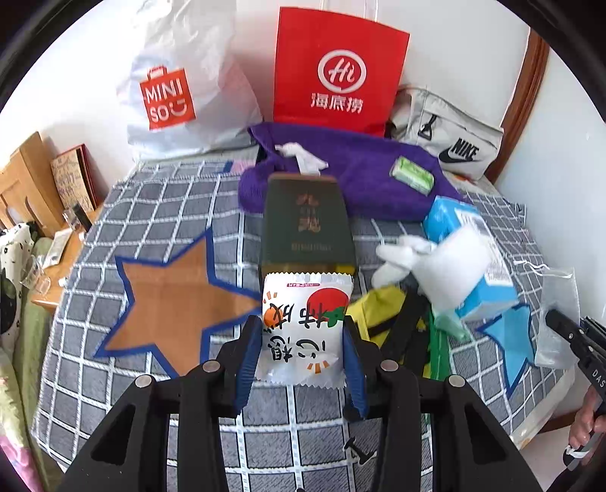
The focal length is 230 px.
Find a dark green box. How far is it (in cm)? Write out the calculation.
Location: (309, 223)
Endpoints: (262, 222), (349, 224)
Apparent span = √((349 - 262)² + (224 - 222)²) = 87 px
Physical span ≈ 7.7 cm
Distance from the camera = focal length · physical span / apparent span = 230 · 7.7 / 87 = 20.4 cm
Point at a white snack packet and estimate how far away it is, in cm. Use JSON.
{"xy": [305, 322], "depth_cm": 11.5}
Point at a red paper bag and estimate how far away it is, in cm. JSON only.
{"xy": [337, 72], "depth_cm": 29.6}
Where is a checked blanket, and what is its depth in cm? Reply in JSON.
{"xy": [152, 212], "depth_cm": 26.8}
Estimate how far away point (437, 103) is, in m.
0.337
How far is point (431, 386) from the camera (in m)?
0.065
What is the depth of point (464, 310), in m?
0.207
